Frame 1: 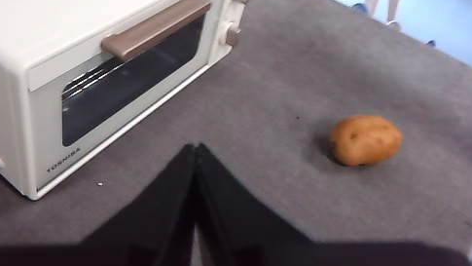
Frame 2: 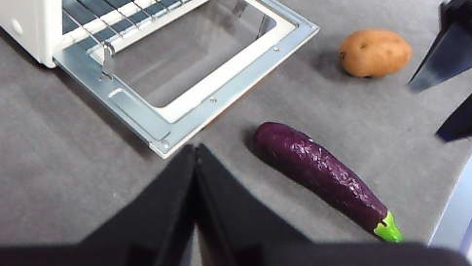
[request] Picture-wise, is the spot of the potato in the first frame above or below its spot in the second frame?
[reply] below
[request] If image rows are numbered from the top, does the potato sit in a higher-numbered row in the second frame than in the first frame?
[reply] no
